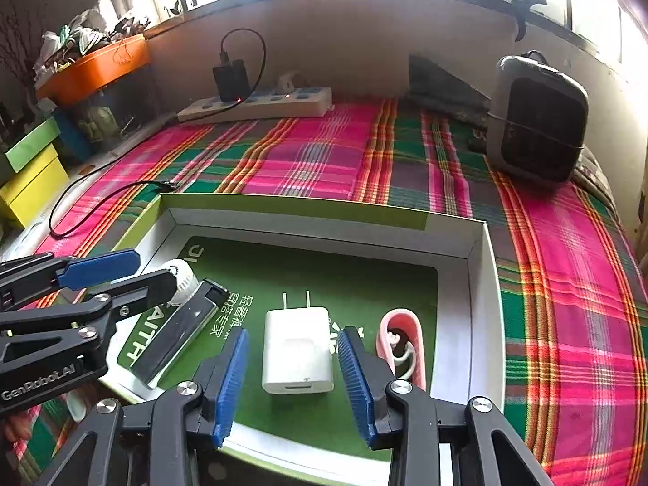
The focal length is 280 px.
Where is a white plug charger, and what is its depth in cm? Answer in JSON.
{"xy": [297, 350], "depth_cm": 12.5}
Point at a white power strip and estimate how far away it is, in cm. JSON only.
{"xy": [256, 103], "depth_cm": 36.1}
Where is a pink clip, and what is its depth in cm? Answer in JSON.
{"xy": [401, 346], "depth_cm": 12.6}
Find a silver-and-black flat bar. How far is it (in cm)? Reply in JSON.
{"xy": [179, 337], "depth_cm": 15.2}
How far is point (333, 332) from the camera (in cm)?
15.0
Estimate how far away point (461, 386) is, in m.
0.116
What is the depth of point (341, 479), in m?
0.099
